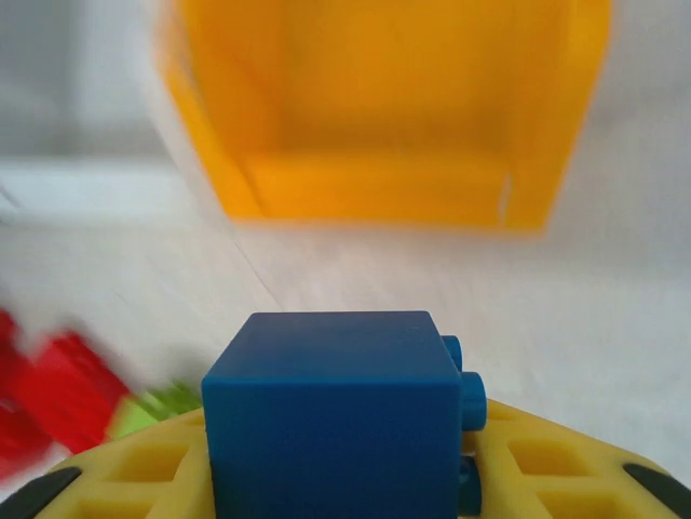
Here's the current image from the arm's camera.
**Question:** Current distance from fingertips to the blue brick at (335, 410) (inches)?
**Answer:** 1.4 inches.

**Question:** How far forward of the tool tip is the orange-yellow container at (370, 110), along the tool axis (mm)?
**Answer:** 132 millimetres.

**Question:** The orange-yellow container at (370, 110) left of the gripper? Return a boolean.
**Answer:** False

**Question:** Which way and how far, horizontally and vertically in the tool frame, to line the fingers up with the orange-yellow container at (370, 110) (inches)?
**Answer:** Right by 0.5 inches, then up by 1.9 inches.

